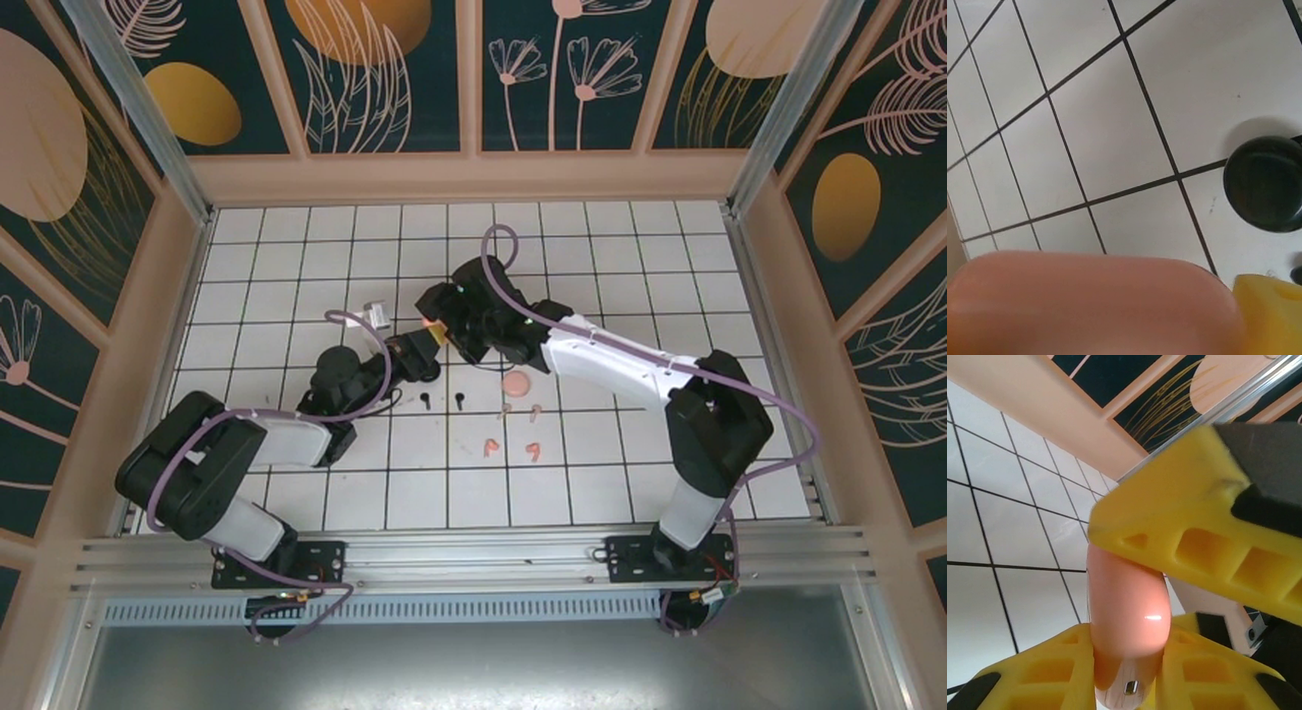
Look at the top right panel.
1. Which side would I find the round black case @ x=1275, y=183 on relative to my fingers, left or right?
right
2. Robot, how far forward along the approach axis is the round black case @ x=1275, y=183 from your fingertips? Roughly is fine.
10 cm
